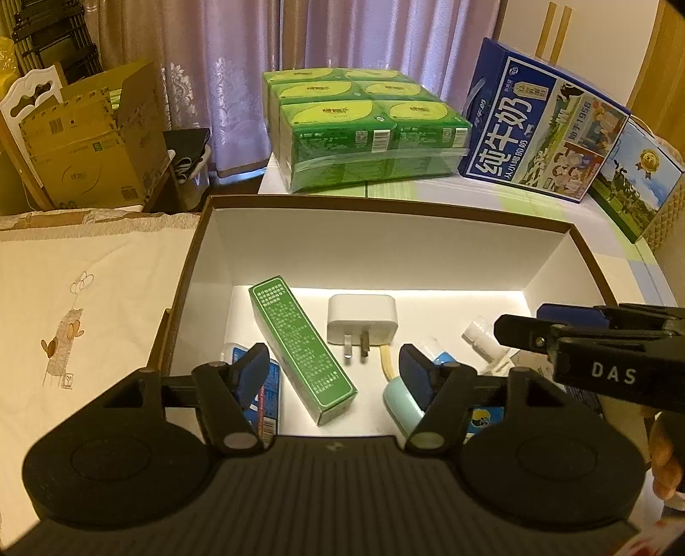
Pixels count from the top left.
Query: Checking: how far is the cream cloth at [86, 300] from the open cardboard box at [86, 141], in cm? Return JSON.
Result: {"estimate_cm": 44.0}
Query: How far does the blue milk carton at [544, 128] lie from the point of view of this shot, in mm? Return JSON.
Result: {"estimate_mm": 378}
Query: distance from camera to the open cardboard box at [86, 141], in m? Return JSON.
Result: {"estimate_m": 0.626}
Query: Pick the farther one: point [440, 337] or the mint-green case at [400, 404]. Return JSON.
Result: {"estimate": "point [440, 337]"}
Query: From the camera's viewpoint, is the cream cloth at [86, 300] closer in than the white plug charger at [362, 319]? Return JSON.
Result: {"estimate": false}
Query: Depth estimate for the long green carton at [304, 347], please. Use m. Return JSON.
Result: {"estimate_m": 0.223}
